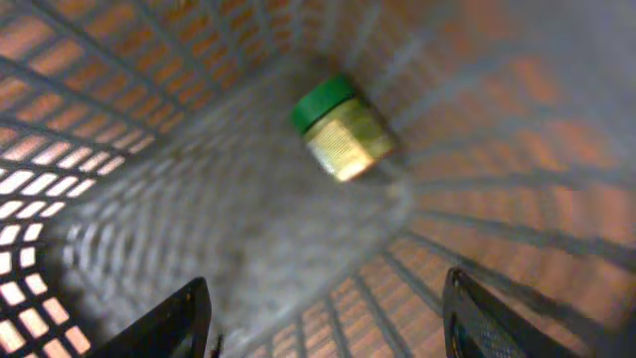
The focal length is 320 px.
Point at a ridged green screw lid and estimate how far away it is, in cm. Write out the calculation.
Pixel: (334, 89)
Endpoints: (293, 122), (348, 81)
Size in the image = sqrt((348 - 293)^2 + (122 - 81)^2) = 69 px
True size: about 6.2 cm
Distance = focal length * true size / size in the image = 320 * 6.2 / 69 = 28.8 cm
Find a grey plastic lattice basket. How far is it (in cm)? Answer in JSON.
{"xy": [153, 86], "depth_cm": 25.4}
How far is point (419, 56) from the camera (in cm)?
20.1
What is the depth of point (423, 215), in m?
0.314
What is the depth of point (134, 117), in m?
0.273
